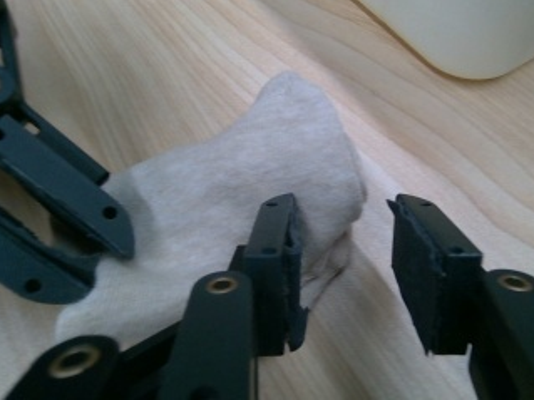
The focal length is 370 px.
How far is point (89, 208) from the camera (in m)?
0.085
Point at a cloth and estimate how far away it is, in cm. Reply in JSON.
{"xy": [193, 194], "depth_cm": 10.0}
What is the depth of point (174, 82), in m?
0.155
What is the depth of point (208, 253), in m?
0.086
